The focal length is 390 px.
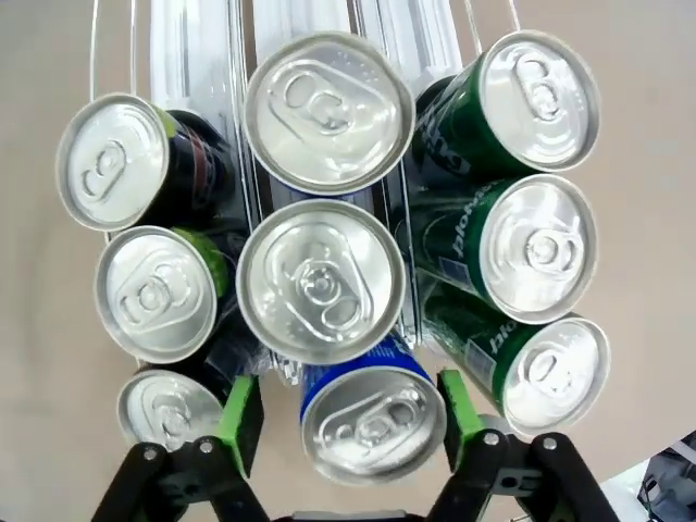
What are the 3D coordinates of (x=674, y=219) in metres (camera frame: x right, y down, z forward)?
(0.313, -0.044, 0.284)

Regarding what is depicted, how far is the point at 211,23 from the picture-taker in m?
0.223

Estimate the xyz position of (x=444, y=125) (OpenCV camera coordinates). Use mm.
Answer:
(38, -56, 150)

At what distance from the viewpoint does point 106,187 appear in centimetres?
12.2

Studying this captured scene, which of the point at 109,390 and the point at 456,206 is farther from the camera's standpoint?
the point at 109,390

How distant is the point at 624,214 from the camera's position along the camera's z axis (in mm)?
277

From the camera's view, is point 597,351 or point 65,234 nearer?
point 597,351

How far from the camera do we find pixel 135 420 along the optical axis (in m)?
0.140

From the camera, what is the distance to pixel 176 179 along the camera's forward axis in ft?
0.447

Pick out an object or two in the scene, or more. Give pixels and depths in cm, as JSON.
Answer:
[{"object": "blue can", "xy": [375, 424], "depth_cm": 12.8}]

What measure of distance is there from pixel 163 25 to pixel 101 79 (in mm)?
61

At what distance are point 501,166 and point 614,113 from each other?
0.770 feet

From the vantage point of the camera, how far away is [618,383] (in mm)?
304

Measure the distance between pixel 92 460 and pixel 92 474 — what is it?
1.9 centimetres

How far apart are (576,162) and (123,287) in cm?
17.1

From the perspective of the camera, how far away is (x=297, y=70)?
10.9 cm

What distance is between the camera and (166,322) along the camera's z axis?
0.435ft

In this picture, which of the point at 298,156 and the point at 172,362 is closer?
the point at 298,156
